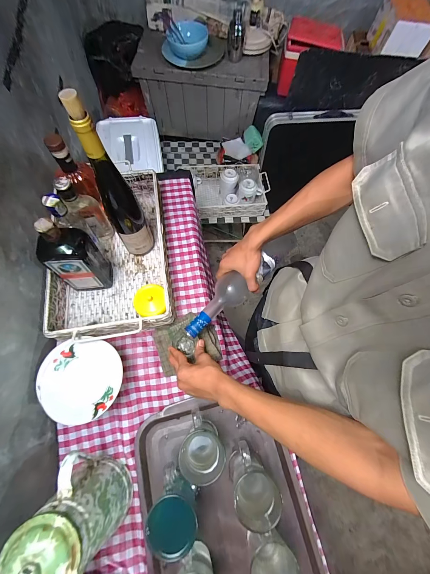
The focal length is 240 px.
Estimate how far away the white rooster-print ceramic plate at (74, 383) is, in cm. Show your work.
Opposite edges: (35, 383), (122, 383)
Real span ~ 16.4 cm
Span in pixels = 122 - 35 = 87 px
Distance from the camera = focal length * real span / span in pixels = 240 * 16.4 / 87 = 45.2 cm
